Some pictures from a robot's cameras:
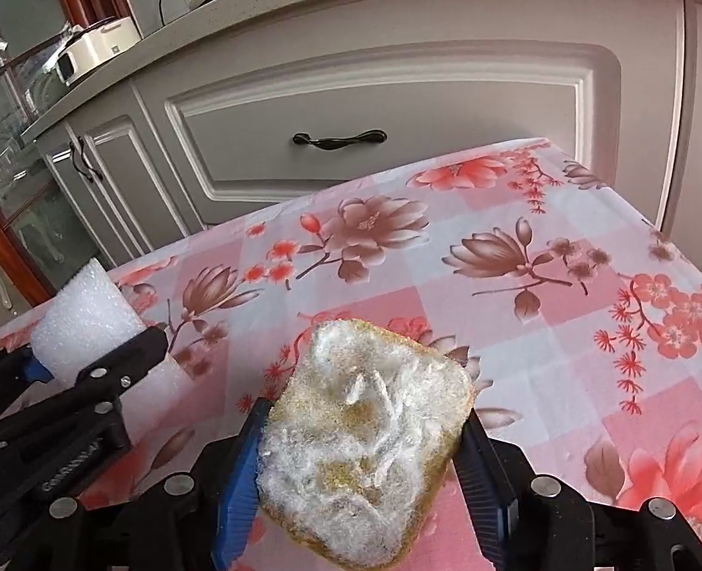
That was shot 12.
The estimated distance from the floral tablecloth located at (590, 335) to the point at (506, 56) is 263 millimeters.
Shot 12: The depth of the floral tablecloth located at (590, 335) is 174 millimeters.
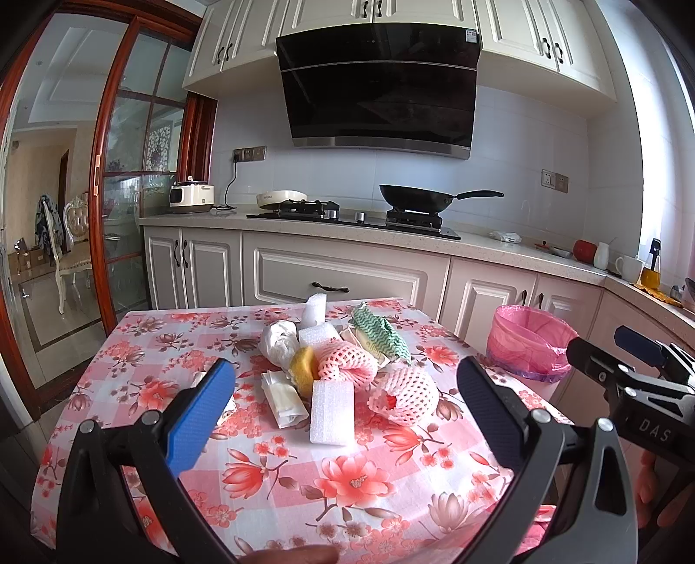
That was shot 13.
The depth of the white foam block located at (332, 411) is 296 millimeters.
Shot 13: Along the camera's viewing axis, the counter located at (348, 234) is 804 millimeters out.
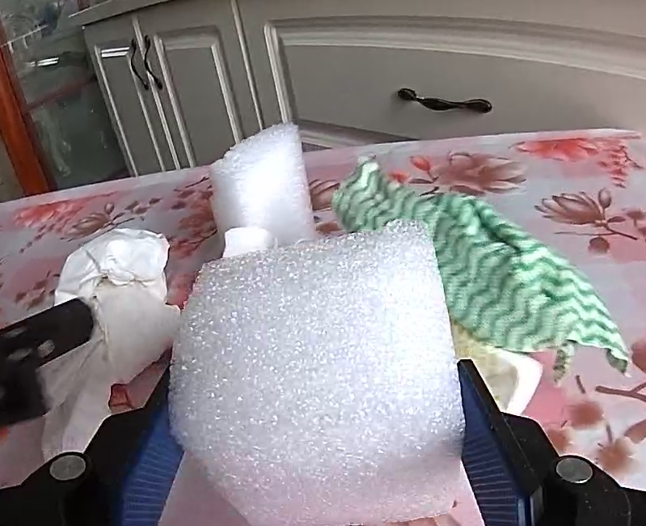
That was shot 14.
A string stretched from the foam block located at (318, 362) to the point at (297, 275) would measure 25 millimeters.
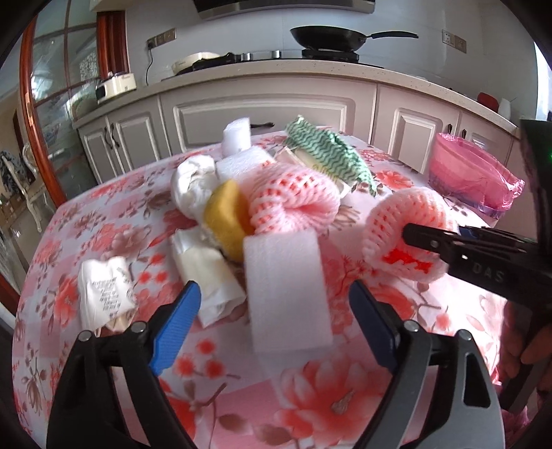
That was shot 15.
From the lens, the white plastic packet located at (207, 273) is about 168 millimeters away.
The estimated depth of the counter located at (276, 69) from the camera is 467 millimeters.
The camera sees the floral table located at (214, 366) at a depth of 131 millimeters.
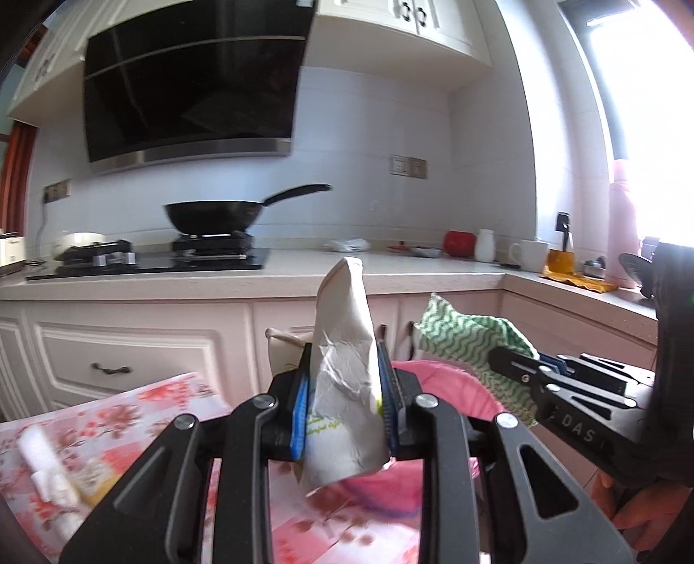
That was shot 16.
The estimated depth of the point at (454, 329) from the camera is 172 millimeters.
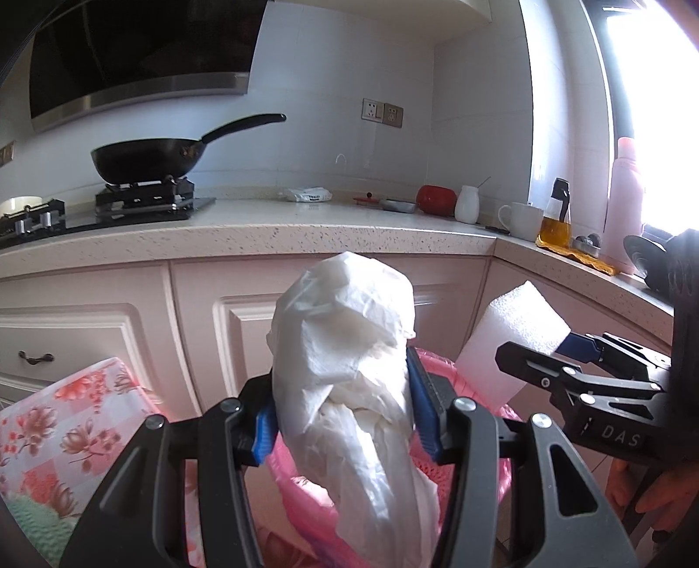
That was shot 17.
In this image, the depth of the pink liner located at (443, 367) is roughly 296 millimeters.
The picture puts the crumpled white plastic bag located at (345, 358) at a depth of 90 millimeters.
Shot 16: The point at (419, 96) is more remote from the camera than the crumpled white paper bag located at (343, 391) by 918 millimeters.
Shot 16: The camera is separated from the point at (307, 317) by 502 millimeters.
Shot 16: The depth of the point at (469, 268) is 632 millimeters.
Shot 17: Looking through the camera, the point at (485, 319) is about 153 millimeters away.
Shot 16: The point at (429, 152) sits 1077 millimeters from the camera.
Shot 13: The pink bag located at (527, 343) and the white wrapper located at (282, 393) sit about 455 millimeters from each other.
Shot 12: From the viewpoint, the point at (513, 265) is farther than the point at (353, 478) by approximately 134 millimeters.
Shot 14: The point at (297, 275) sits 125 millimeters from the camera.
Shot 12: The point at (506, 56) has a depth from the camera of 302 millimeters.
